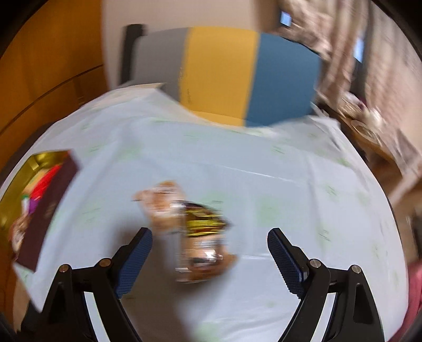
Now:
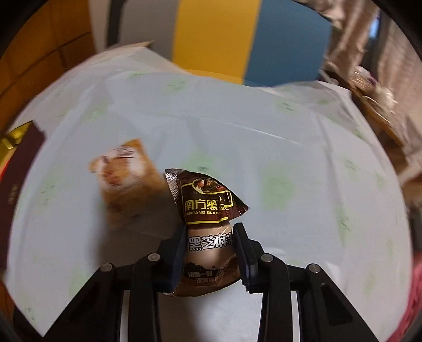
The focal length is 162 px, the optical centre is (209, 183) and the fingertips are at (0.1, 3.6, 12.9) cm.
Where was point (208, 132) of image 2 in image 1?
[219, 175]
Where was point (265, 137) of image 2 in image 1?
[261, 177]
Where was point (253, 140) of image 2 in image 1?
[252, 180]
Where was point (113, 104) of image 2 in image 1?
[142, 148]
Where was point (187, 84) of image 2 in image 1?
[200, 135]
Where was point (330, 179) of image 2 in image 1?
[311, 203]
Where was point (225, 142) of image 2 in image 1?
[231, 183]
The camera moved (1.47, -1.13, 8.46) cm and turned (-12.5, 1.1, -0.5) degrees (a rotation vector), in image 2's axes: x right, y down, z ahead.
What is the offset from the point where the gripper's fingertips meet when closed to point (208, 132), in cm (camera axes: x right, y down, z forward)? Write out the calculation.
In image 1: (219, 175)
Lens distortion: small
Without the rotation = (219, 175) rotated by (12.5, -1.1, 0.5) degrees = (216, 139)
Parallax in x = 216 - 208 = 8 px, too small to triangulate
Depth ≈ 21.0 cm
Right of the camera ≈ -0.1 cm
Down from the camera ≈ -6.8 cm
Offset = (right, down, depth) - fingertips = (-0.1, -6.8, 21.0) - (0.1, 3.6, 12.9) = (-0.2, -10.4, 8.1) cm
Would closing now pinch that exact spot? no
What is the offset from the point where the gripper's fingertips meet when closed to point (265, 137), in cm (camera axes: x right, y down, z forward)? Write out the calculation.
In image 1: (261, 177)
Lens distortion: small
Without the rotation = (261, 177) rotated by (12.5, -1.1, 0.5) degrees = (259, 141)
Parallax in x = 259 - 265 = -6 px, too small to triangulate
Depth ≈ 21.8 cm
Right of the camera ≈ 8.2 cm
Down from the camera ≈ -6.7 cm
Offset = (right, down, depth) - fingertips = (8.2, -6.7, 21.8) - (0.1, 3.6, 12.9) = (8.1, -10.3, 8.9) cm
Would closing now pinch that exact spot? no
